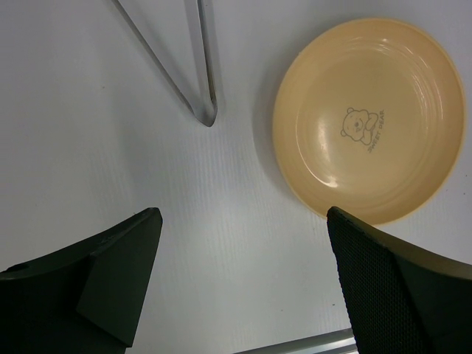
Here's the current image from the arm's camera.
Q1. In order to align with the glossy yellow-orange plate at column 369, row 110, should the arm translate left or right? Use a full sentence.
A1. To bring the tool in line with the glossy yellow-orange plate, nudge it right.

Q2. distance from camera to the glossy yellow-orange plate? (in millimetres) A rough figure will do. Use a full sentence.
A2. The distance between the lens and the glossy yellow-orange plate is 293mm.

